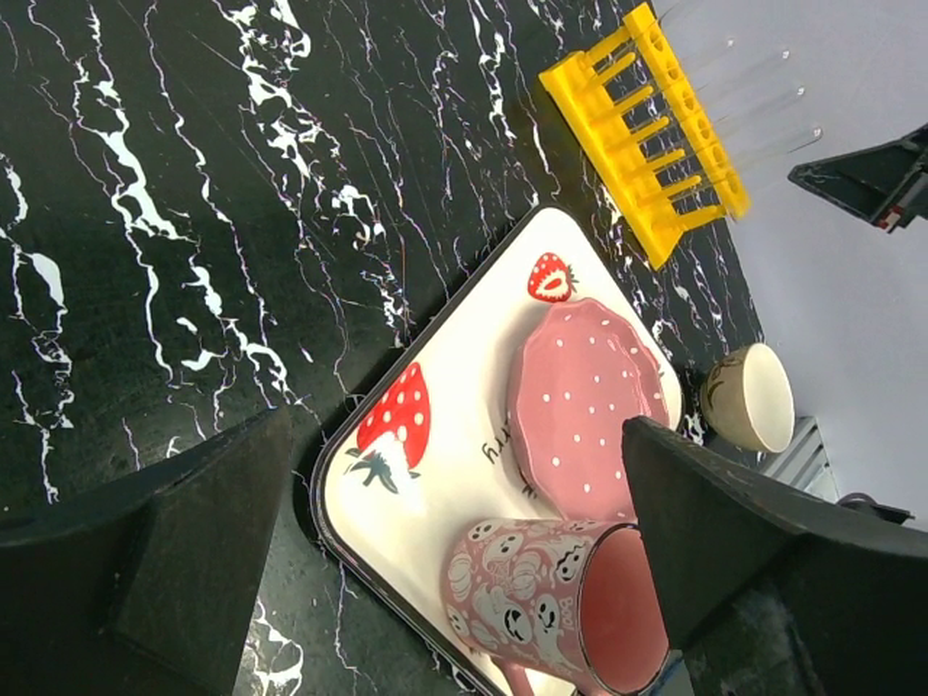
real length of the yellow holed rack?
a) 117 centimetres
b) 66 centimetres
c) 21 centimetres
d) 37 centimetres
c
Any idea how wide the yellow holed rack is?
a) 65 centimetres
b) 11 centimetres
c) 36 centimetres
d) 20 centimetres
b
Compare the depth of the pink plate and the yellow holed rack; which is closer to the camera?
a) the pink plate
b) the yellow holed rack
a
